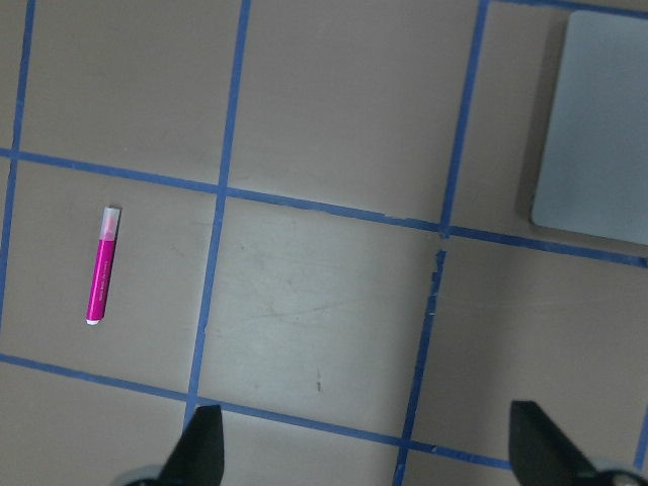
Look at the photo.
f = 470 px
What's the range from the camera to point 194,362? I need it in cm.
About 52.8 cm
Roughly how far is point 194,362 from point 477,355 in the actual scene? I need it in cm.
About 31.0 cm
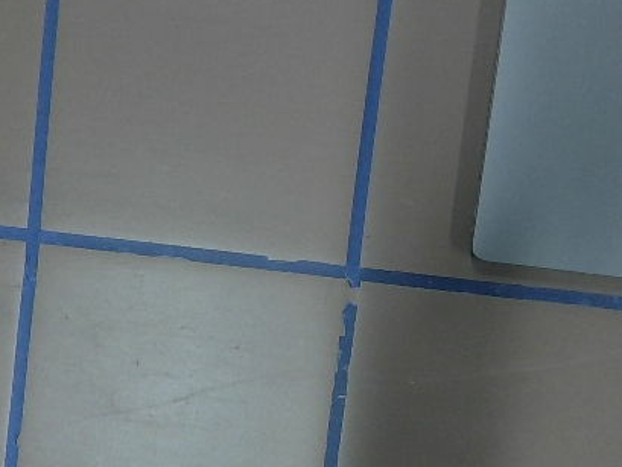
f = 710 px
What's the range from the camera to point 321,452? I need it in cm.
About 51.4 cm
Roughly how far is point 20,198 from point 321,452 in the actual scene? I need it in cm.
About 29.4 cm
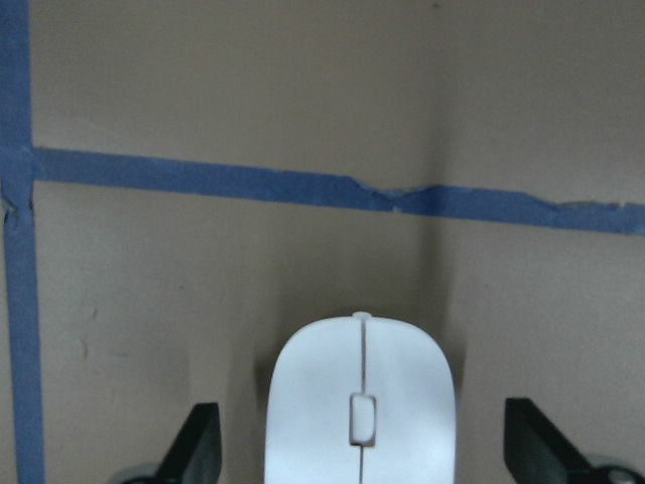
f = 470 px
What's the range from the camera to point 201,106? I need it in cm.
About 14.0 cm
Roughly how far is point 211,372 from point 144,110 in the actual scene? I need it in cm.
About 8.7 cm
